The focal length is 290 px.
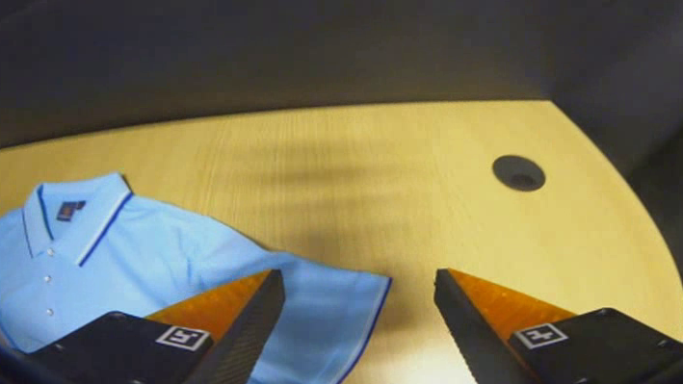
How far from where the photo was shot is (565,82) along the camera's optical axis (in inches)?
11.00

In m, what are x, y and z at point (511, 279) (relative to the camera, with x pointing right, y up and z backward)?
(0.118, -0.073, -0.170)

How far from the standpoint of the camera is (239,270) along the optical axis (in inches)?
7.41

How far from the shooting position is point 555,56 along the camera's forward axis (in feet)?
0.79

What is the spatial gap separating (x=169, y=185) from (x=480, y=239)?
0.27m

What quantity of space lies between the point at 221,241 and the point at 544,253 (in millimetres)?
248

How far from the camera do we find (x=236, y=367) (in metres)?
0.08

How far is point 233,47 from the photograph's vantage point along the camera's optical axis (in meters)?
0.22

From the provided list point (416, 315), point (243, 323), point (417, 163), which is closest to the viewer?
point (243, 323)

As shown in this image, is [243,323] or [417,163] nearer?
[243,323]

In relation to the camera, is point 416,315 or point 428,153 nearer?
point 416,315

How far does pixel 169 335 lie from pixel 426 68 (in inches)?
12.63

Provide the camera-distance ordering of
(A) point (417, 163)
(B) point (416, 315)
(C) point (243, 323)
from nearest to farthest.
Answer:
(C) point (243, 323)
(B) point (416, 315)
(A) point (417, 163)

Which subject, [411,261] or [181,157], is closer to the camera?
[411,261]

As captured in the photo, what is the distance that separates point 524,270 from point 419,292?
8.2 cm

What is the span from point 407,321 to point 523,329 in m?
0.10

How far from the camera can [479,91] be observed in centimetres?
30.8

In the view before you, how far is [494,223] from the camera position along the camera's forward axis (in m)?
0.20

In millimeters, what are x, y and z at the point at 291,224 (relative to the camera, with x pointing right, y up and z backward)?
(-37, -28, -211)

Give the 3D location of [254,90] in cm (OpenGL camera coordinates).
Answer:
(-9.3, 11.9, -28.2)

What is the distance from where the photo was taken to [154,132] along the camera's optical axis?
0.949 ft

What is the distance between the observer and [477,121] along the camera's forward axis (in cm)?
29.2

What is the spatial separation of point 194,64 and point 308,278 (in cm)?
24.5
